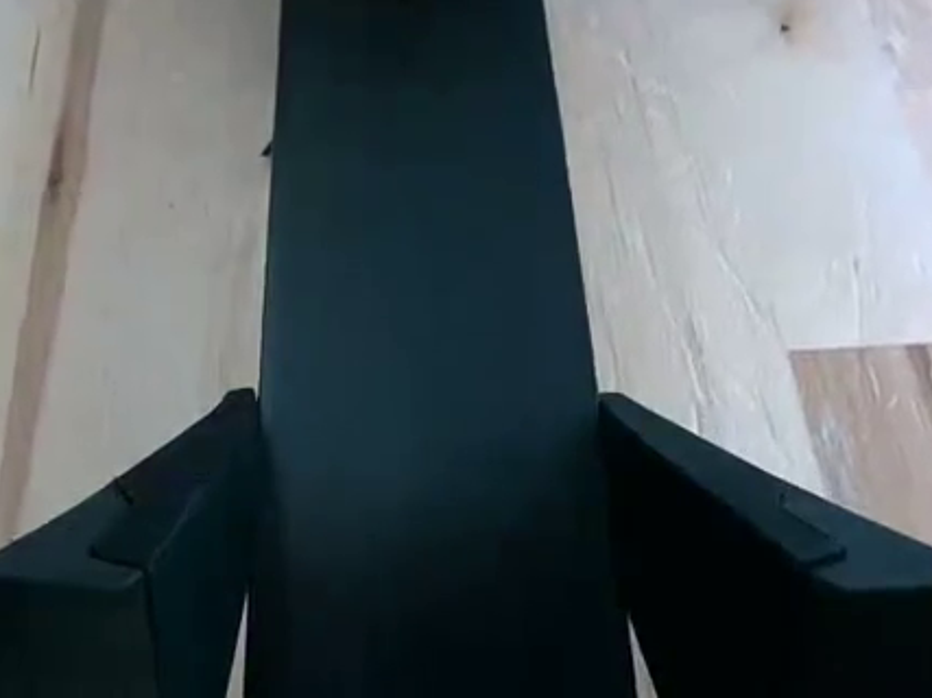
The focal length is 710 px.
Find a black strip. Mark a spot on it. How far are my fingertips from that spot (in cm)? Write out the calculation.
Where the fingertips would meet: at (432, 427), depth ≈ 10.9 cm
Black strip: at (437, 592), depth ≈ 8.4 cm
Forward = object depth − fingertip depth = 8.4 − 10.9 = -2.5 cm
Right of the fingertips ≈ -0.2 cm
Down from the fingertips ≈ 1.6 cm
Distance = √(forward² + right² + down²) = √((-2.5)² + (-0.2)² + 1.6²) = 3.0 cm
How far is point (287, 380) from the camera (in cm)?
9.6
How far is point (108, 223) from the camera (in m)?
0.175
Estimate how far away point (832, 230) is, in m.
0.159
